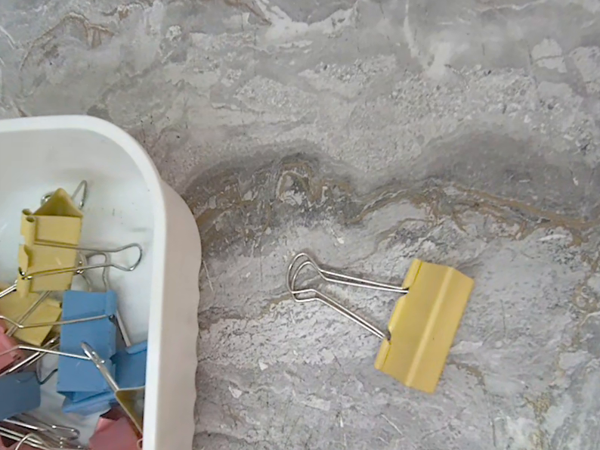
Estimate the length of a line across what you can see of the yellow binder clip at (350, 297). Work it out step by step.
True size: about 8.5 cm
Opposite edges: (288, 274), (455, 336)
Size in the image = sqrt((455 - 288)^2 + (336 - 274)^2) = 178 px
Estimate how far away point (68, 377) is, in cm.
25.1
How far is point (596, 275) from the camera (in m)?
0.221
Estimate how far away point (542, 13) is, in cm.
23.2
